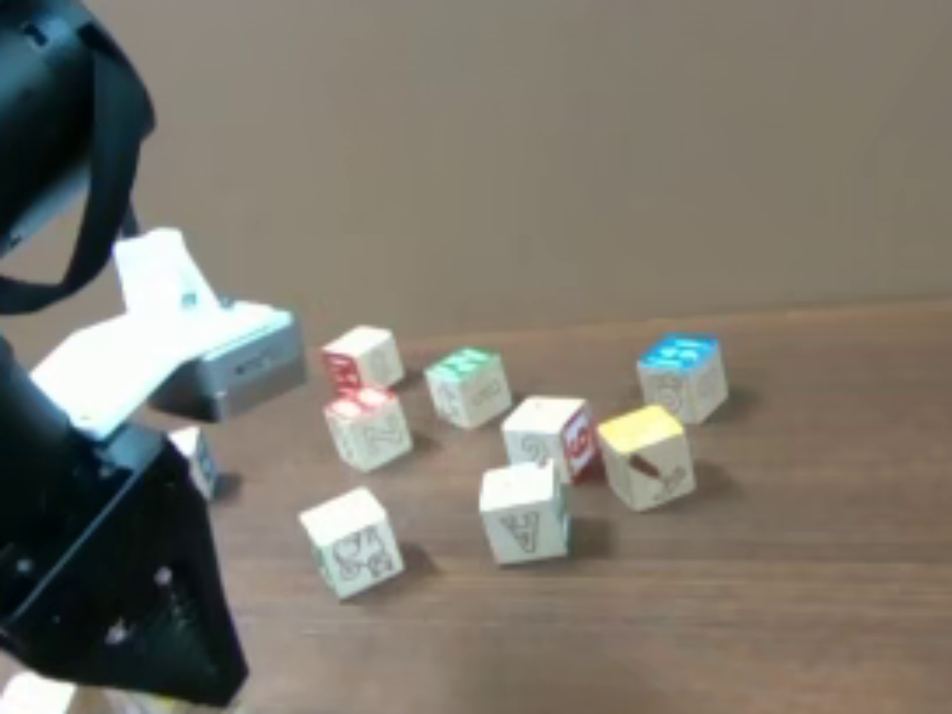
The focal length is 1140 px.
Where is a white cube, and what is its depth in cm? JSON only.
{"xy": [348, 530], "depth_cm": 45.6}
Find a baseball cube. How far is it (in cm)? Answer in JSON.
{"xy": [645, 435], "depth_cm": 47.5}
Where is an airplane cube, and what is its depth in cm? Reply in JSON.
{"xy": [519, 495], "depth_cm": 45.4}
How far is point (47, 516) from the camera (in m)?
0.300
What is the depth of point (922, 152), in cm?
57.0
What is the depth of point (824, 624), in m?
0.386
